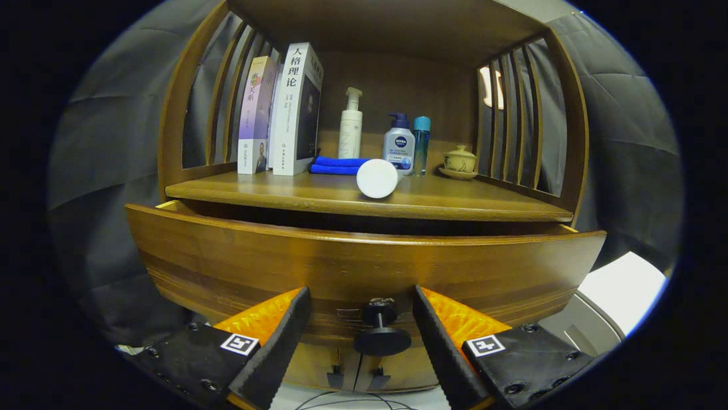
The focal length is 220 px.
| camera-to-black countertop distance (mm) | Not in this picture. |
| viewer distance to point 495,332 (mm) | 74 |
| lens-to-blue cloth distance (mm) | 366 |
